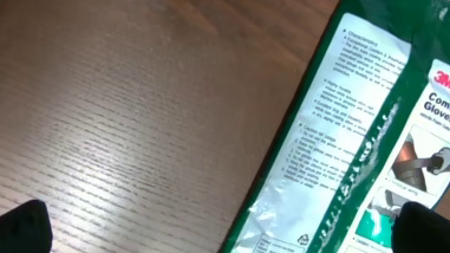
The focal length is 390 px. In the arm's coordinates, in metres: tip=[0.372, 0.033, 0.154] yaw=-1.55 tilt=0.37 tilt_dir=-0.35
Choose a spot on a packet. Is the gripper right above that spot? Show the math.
Packet: at (413, 64)
Going straight down, the gripper lands at: (183, 111)
Gap right in the picture ≈ 0.152 m
Gap up in the picture ≈ 0.033 m
Picture right, in the arm's axes = (cos(yaw), sin(yaw)) = (cos(-1.55), sin(-1.55)) = (0.021, -1.000)
Picture up, in the arm's axes = (-sin(yaw), cos(yaw)) = (1.000, 0.021)
Move = gap right × picture right + gap up × picture up = 0.152 × (0.021, -1.000) + 0.033 × (1.000, 0.021) = (0.036, -0.151) m
Target = tip + move = (0.372, 0.033) + (0.036, -0.151) = (0.408, -0.118) m
Distance to move = √(0.036² + (-0.151)²) = 0.155 m
Lined up (within 0.02 m)? 0.155 ≥ 0.02, so no
